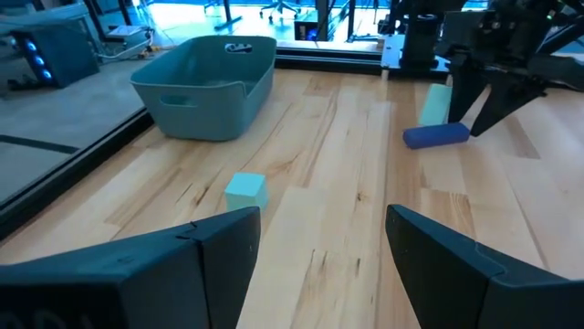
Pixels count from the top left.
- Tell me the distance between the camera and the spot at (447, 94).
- 0.39 m
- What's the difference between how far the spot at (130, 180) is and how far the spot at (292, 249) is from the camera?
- 0.08 m
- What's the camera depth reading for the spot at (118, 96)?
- 2.47 m
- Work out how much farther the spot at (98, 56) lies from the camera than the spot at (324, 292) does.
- 2.81 m
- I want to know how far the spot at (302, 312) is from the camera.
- 0.20 m
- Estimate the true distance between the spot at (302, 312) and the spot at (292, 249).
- 0.05 m
